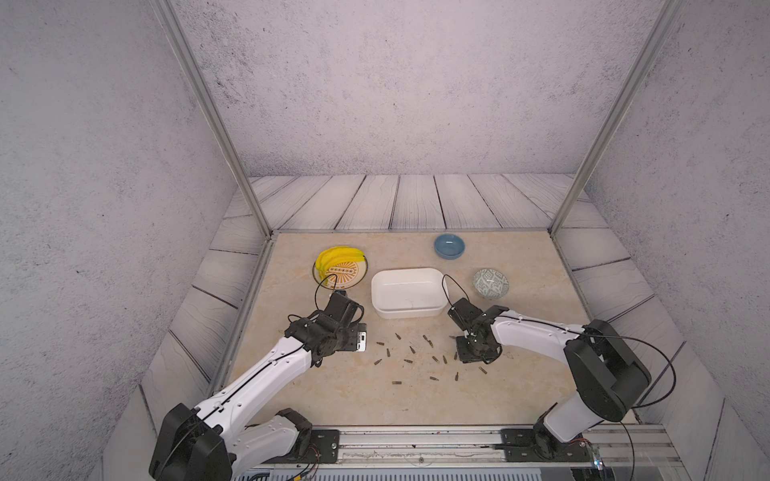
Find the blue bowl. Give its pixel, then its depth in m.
(446, 246), 1.155 m
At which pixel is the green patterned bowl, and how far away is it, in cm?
(490, 284), 105.0 cm
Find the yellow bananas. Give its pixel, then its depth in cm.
(327, 257), 107.4 cm
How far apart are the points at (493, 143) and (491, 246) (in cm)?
38.9
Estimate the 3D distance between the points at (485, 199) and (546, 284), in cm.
38.0
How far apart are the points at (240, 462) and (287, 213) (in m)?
0.900
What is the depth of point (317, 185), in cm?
111.5
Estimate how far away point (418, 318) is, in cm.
97.4
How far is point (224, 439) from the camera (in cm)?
41.0
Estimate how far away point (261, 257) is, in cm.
121.5
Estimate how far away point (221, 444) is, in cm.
39.2
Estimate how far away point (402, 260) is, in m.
1.143
